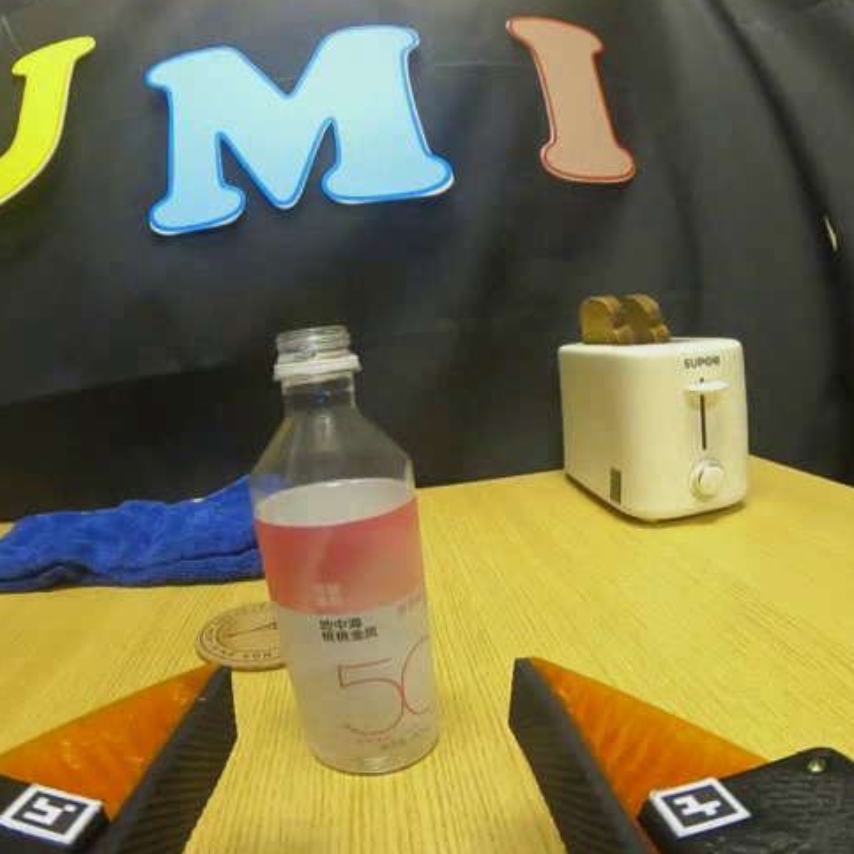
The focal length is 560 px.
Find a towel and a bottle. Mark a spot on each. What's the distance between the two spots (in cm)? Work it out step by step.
Towel: pixel (147, 543), depth ≈ 46.5 cm
Bottle: pixel (336, 503), depth ≈ 16.7 cm
Gap across the image ≈ 20.7 cm
Depth gap = 46.5 - 16.7 = 29.8 cm
Total distance = √(gap across the image² + depth gap²) = √(20.7² + 29.8²) = 36.3 cm
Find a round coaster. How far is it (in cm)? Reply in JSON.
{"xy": [243, 632], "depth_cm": 33.0}
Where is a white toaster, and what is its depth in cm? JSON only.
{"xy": [651, 396], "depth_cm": 39.2}
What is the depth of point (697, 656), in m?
0.230
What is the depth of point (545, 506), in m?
0.530
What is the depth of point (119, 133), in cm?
57.5
